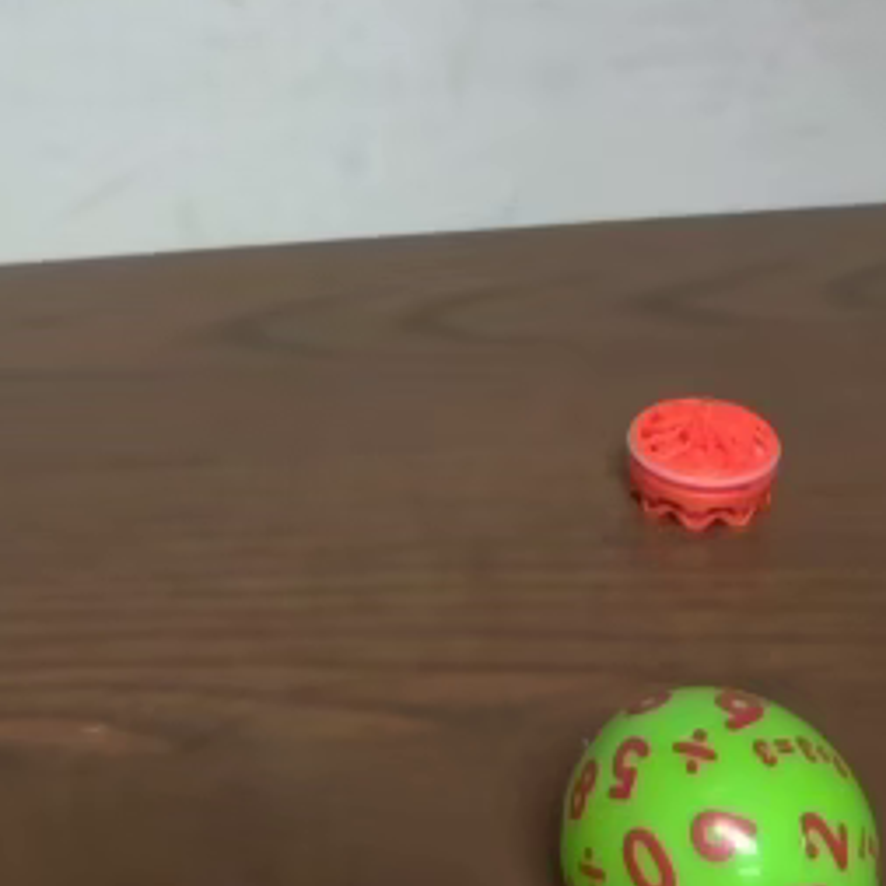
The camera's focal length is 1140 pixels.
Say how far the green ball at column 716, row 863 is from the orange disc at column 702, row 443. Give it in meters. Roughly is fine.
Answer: roughly 0.20m
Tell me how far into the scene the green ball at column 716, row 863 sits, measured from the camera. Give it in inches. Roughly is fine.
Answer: About 8in.
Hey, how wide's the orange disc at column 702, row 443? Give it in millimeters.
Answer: I'd say 49mm.
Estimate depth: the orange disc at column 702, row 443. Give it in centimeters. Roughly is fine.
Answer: 39cm.
